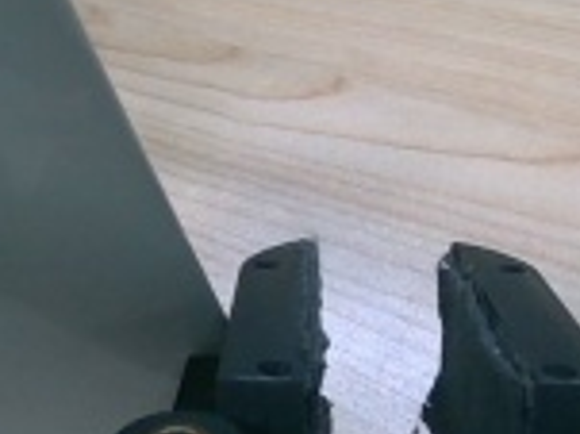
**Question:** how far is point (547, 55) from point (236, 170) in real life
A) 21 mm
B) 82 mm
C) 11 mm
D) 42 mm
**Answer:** B

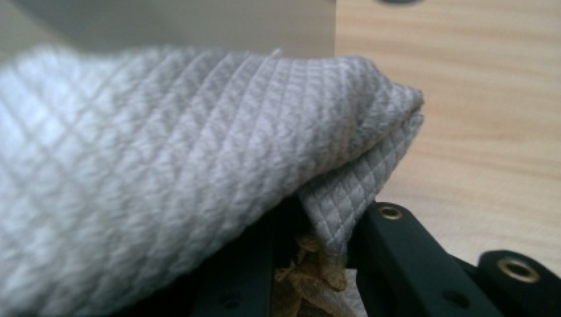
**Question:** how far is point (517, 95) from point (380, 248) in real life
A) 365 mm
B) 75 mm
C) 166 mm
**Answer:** C

